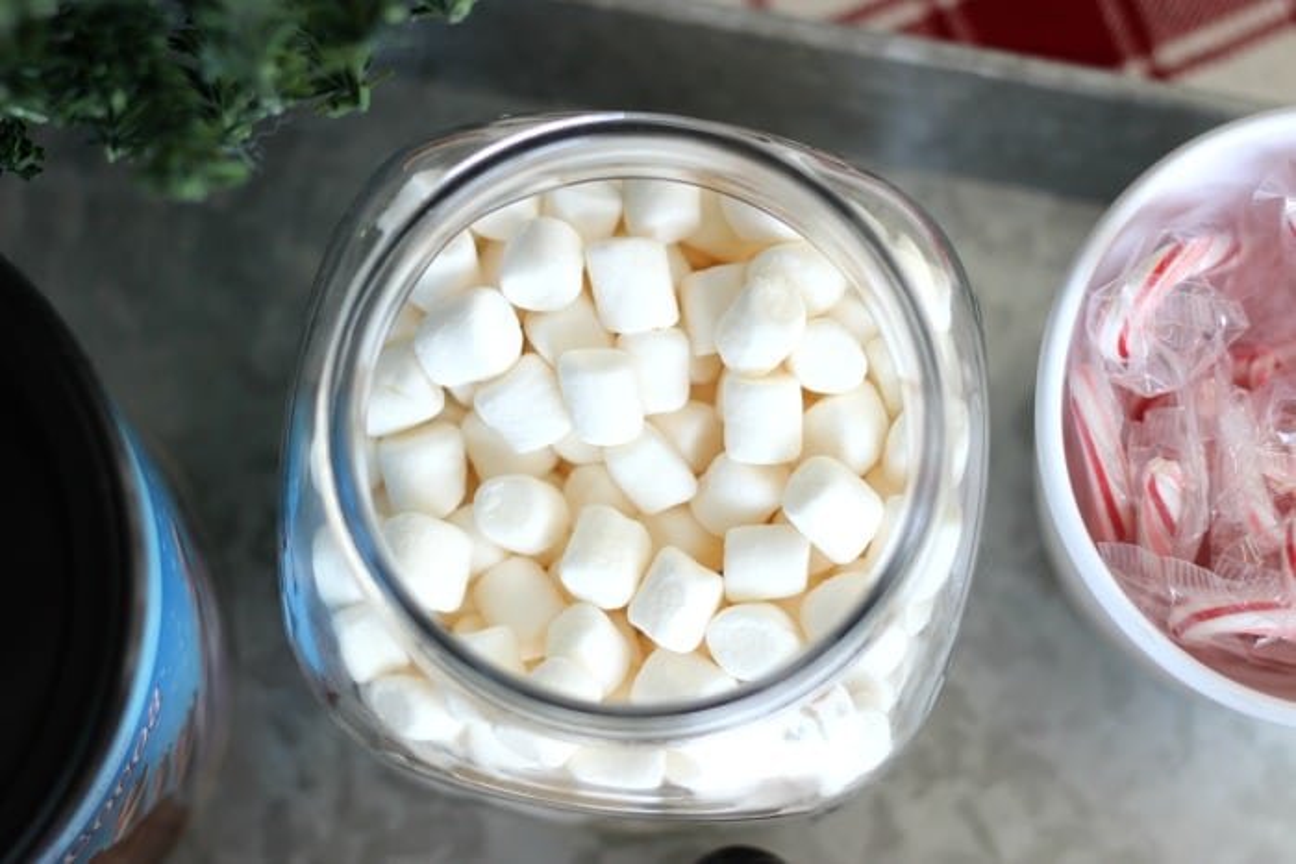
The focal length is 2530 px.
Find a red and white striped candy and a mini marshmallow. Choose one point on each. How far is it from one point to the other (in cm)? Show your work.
Red and white striped candy: at (1102, 454), depth ≈ 38.0 cm
Mini marshmallow: at (832, 507), depth ≈ 34.5 cm
Difference in the image plane ≈ 4.4 cm
Depth difference = 38.0 - 34.5 = 3.5 cm
Distance = √(difference in the image plane² + depth difference²) = √(4.4² + 3.5²) = 5.6 cm
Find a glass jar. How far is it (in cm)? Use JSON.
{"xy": [643, 740], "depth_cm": 33.3}
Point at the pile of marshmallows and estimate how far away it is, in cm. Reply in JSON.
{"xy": [626, 452], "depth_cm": 35.7}
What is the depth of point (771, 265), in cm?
35.3
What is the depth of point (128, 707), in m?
0.325
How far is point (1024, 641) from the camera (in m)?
0.410
